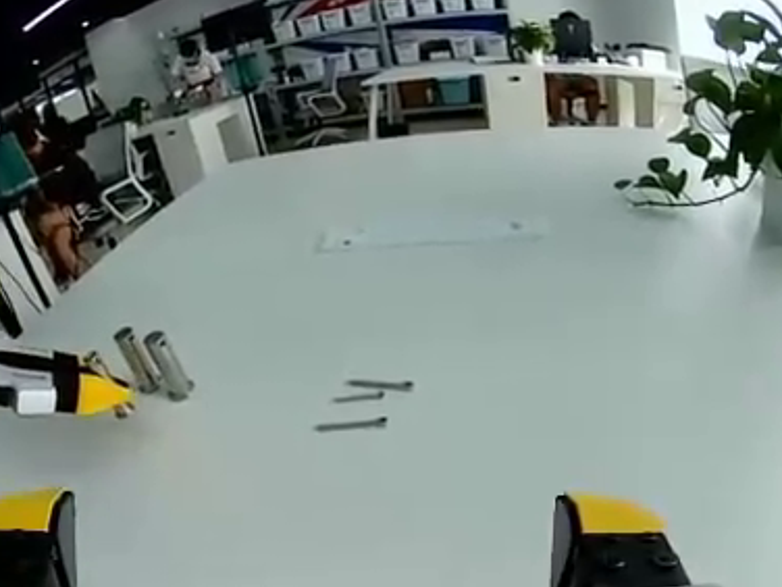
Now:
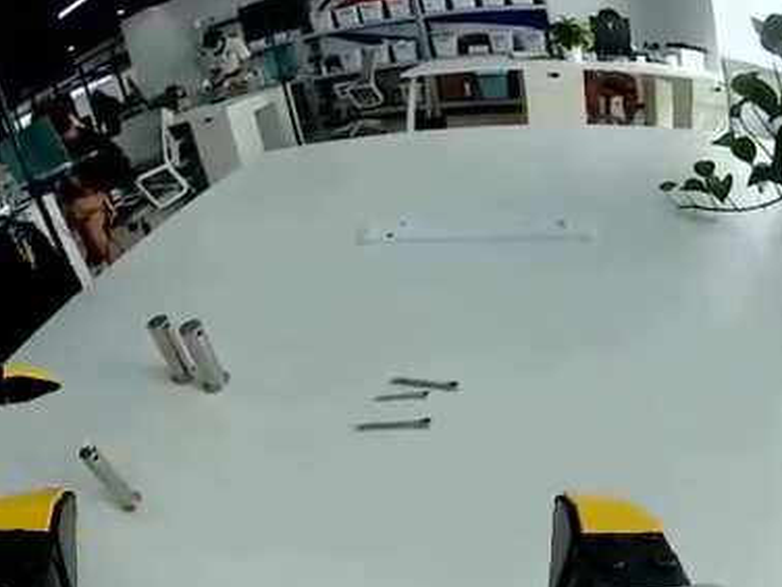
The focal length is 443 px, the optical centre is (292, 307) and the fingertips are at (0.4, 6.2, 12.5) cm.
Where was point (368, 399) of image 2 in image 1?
[326, 401]
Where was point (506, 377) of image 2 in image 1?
[464, 374]
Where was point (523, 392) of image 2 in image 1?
[479, 389]
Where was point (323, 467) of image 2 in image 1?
[285, 468]
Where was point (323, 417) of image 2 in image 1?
[286, 421]
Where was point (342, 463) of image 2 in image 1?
[306, 466]
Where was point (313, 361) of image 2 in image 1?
[273, 366]
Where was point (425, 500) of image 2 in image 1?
[385, 497]
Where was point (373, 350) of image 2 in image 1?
[331, 354]
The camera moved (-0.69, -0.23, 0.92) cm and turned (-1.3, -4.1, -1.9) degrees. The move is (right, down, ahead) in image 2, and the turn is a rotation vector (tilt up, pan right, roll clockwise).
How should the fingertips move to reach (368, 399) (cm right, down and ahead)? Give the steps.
Same point in image 1: (326, 401)
Lens distortion: too large to triangulate
Depth by eye ≈ 32.5 cm
Right of the camera ≈ 5.8 cm
Down from the camera ≈ 6.9 cm
From the fingertips = (right, down, depth) − fingertips = (5.8, 6.9, 32.5) − (0.4, 6.2, 12.5) = (5.4, 0.7, 20.0) cm
Would closing now pinch that exact spot? no
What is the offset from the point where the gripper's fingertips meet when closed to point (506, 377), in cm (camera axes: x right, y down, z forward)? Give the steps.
Same point in image 1: (464, 374)
Lens distortion: too large to triangulate
Depth by eye ≈ 30.3 cm
Right of the camera ≈ 16.1 cm
Down from the camera ≈ 5.3 cm
From the fingertips = (right, down, depth) − fingertips = (16.1, 5.3, 30.3) − (0.4, 6.2, 12.5) = (15.7, -0.9, 17.8) cm
Would closing now pinch that exact spot? no
